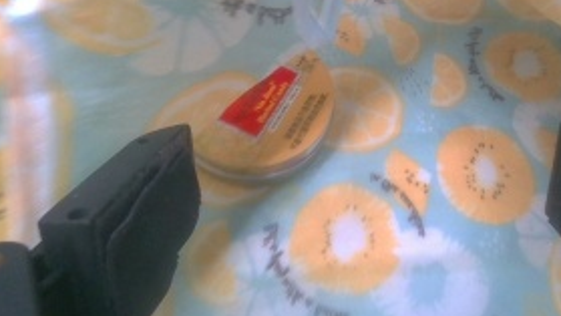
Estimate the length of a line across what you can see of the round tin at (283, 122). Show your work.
Physical span: about 6.1 cm
Endpoints: (215, 174), (331, 87)
Apparent span = sqrt((331 - 215)^2 + (174 - 87)^2) = 145 px
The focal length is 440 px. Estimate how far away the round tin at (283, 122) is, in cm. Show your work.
Depth = focal length * physical span / apparent span = 440 * 6.1 / 145 = 18.5 cm
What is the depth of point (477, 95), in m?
0.222
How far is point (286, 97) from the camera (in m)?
0.186
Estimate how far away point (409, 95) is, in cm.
21.8
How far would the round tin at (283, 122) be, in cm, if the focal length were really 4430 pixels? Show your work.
Depth = focal length * physical span / apparent span = 4430 * 6.1 / 145 = 186.4 cm
